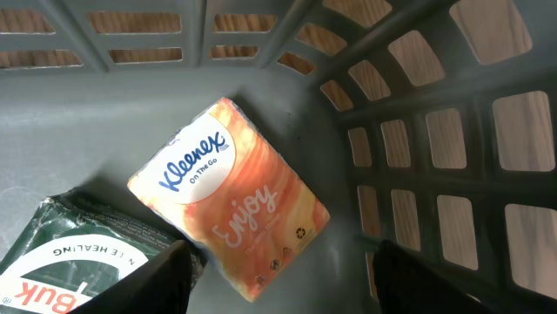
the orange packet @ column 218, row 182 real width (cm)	4.9
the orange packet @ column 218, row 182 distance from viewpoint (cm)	11.3
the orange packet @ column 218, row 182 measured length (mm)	72
